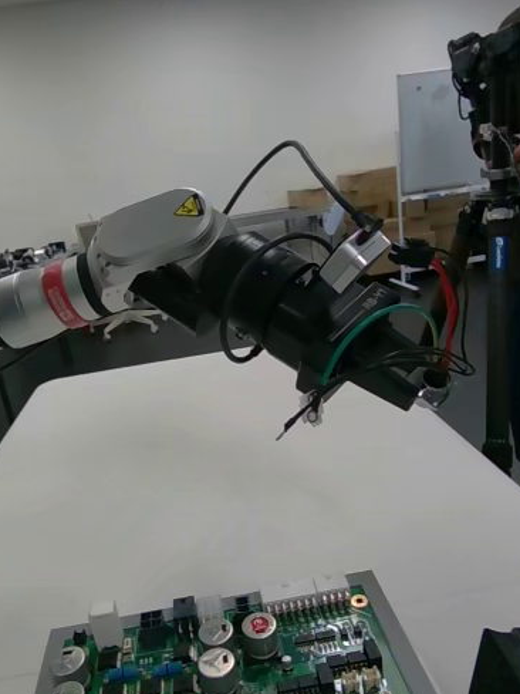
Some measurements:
**Question:** Ranking point <6, 287> and point <419, 108> by distance from the camera, which comes out farther?
**Answer:** point <419, 108>

**Question:** From where this photo was taken, how far away is point <189, 16>? Roughly is fine.
**Answer:** 476cm

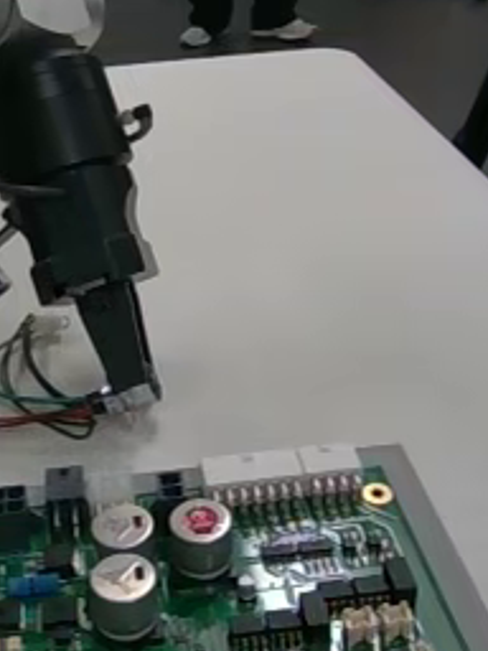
**Question:** Ranking point <339, 57> and point <181, 123> by distance from the camera, which comes out farther?
**Answer:** point <339, 57>

**Question:** From where this photo was taken, how far away is point <202, 146>? Roughly is fine.
**Answer:** 100cm

